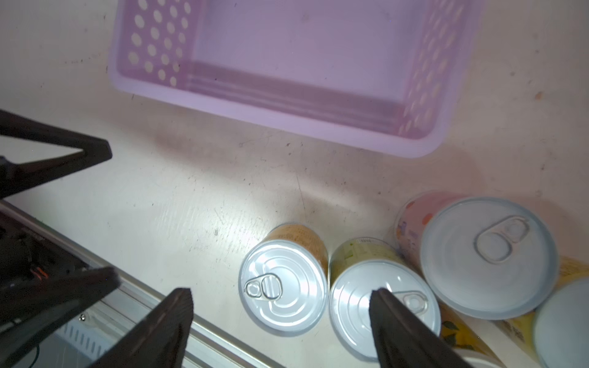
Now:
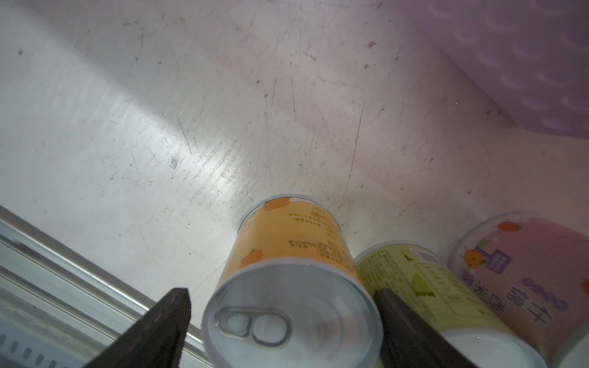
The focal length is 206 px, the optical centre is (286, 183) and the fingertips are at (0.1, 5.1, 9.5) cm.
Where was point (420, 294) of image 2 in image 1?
[347, 257]
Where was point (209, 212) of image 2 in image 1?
[238, 255]
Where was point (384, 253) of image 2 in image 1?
[341, 247]
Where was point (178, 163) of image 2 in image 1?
[218, 232]
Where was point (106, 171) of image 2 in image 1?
[187, 247]
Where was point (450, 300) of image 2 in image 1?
[359, 255]
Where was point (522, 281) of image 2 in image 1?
[409, 233]
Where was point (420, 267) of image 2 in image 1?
[354, 246]
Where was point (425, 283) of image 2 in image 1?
[352, 252]
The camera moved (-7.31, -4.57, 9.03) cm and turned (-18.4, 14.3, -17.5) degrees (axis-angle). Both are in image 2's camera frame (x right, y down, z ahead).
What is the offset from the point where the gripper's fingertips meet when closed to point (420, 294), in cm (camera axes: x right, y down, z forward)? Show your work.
Same point in image 1: (347, 257)
Lens distortion: small
Corrected for the turn = (347, 257) rotated by (18.4, -14.3, 17.5) degrees = (279, 193)
Shift in x = 279 − 420 = -141 px
Pixels from centre = 279 − 286 = -7 px
Depth = (focal length × move right − pixels from centre × move ahead) ÷ shift = (206 × (-7.31) − (-7) × 9.03) ÷ (-141) = (-1505.86 − (-63.21)) ÷ (-141) = -1442.65 ÷ (-141) = 10.2 cm
Right of the camera ≈ 6.7 cm
Down from the camera ≈ 5.1 cm
Offset = (right, down, depth) − fingertips = (6.7, 5.1, 10.2) − (0.1, 5.1, 9.5) = (6.6, 0.0, 0.7) cm
Would the fingertips close on that exact spot? no
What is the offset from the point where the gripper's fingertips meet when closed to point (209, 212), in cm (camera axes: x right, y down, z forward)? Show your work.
Same point in image 1: (238, 255)
Lens distortion: small, but non-square pixels can throw off triangulation
Depth ≈ 13.9 cm
Right of the camera ≈ -5.1 cm
Down from the camera ≈ 1.8 cm
Offset = (right, down, depth) − fingertips = (-5.1, 1.8, 13.9) − (0.1, 5.1, 9.5) = (-5.2, -3.3, 4.4) cm
Would the fingertips close on that exact spot? no
